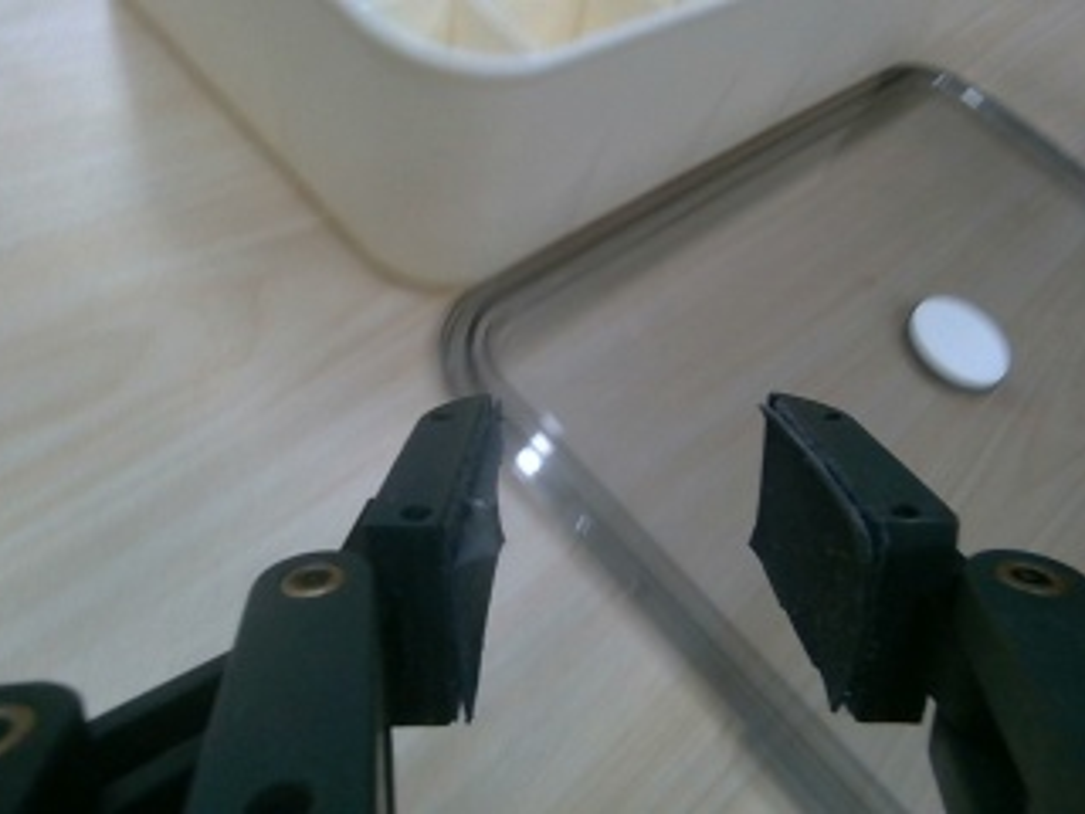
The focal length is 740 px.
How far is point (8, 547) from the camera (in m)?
0.149
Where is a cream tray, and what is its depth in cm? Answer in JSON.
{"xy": [554, 154], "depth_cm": 17.8}
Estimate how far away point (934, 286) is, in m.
0.265
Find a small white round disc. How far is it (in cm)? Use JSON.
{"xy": [957, 344], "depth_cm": 24.1}
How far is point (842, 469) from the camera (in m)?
0.082
